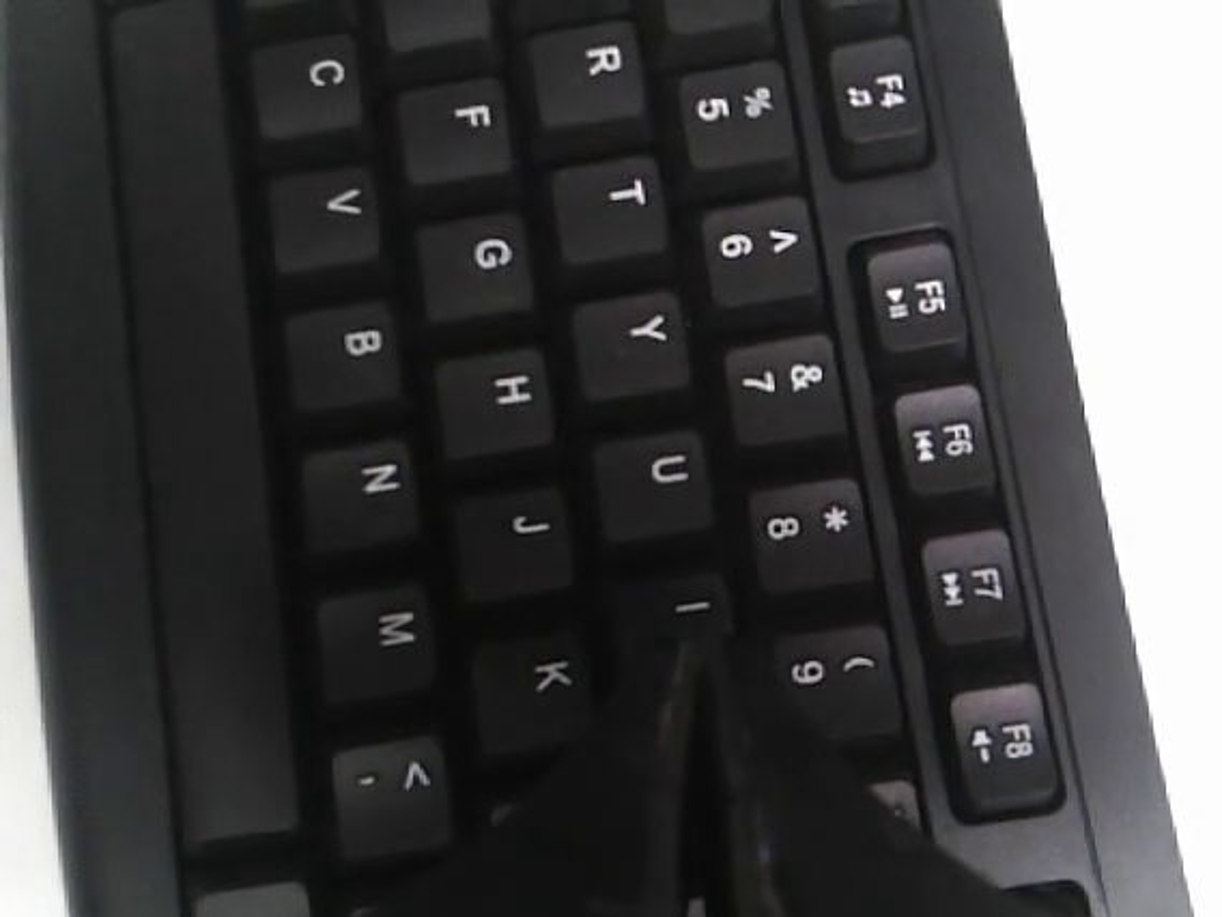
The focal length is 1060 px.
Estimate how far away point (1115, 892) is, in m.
0.13
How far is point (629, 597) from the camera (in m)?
0.14
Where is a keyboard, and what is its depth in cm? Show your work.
Position in the image: (571, 332)
Opposite edges: (68, 515), (1102, 513)
Span in the image = sqrt((1102 - 68)^2 + (515 - 513)^2) = 1034 px
Real span ≈ 13.7 cm
Depth = focal length * real span / span in the image = 1060 * 13.7 / 1034 = 14.0 cm
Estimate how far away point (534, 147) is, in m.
0.14
